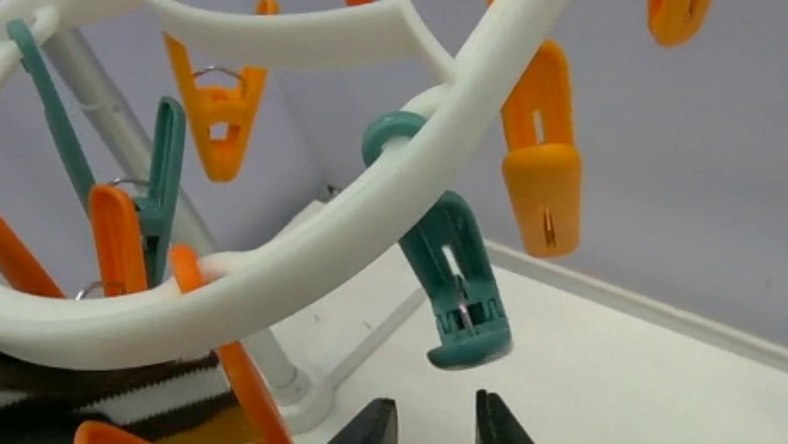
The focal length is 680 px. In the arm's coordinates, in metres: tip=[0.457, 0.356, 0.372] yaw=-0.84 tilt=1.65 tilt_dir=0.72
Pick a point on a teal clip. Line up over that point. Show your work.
Teal clip: at (456, 289)
Spot straight below the gripper: (435, 409)
Error right in the picture ≈ 0.009 m
Error up in the picture ≈ 0.013 m
Picture right, in the arm's axes = (cos(yaw), sin(yaw)) = (cos(-0.84), sin(-0.84)) = (0.667, -0.745)
Picture up, in the arm's axes = (-sin(yaw), cos(yaw)) = (0.745, 0.667)
Move = error right × picture right + error up × picture up = 0.009 × (0.667, -0.745) + 0.013 × (0.745, 0.667) = (0.016, 0.002) m
Goal = tip + move = (0.457, 0.356) + (0.016, 0.002) = (0.473, 0.358) m
Distance to move = √(0.016² + 0.002²) = 0.016 m
Lined up to begin with (within 0.02 m)? 0.016 < 0.02, so yes
